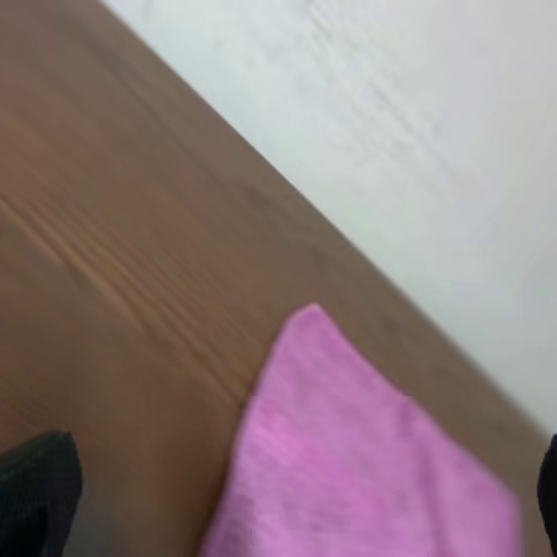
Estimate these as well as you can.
left/right shift for the cloth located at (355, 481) (m; positive means right)	+0.04
wrist cam up-down from the gripper's centerline to the cloth (m; use signs: + is down)	+0.21
the cloth distance along gripper axis (m)	0.19
